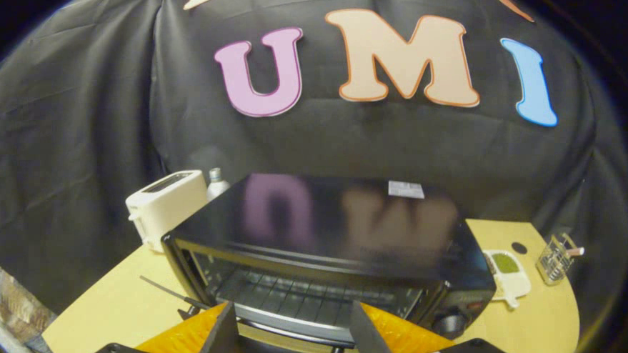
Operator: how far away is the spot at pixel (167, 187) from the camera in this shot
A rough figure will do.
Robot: 45 cm.
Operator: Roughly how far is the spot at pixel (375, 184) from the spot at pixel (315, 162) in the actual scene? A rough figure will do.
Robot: 37 cm.
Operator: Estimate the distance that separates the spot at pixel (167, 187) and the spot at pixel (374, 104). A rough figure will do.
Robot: 54 cm.
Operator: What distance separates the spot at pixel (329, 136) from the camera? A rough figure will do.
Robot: 63 cm.
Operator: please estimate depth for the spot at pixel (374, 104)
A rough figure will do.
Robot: 55 cm.
